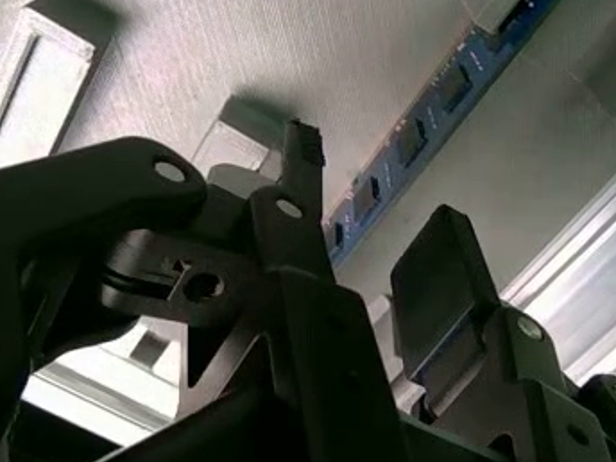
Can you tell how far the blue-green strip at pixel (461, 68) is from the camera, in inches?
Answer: The blue-green strip at pixel (461, 68) sits about 5.8 in away.
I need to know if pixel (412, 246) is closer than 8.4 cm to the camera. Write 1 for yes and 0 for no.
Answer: 0
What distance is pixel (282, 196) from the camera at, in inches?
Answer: Somewhere near 4.8 in.
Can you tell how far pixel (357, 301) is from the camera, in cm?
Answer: I'd say 10.1 cm.
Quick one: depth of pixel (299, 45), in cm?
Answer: Estimated at 16.2 cm.
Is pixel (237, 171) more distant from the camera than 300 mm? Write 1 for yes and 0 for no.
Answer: 0
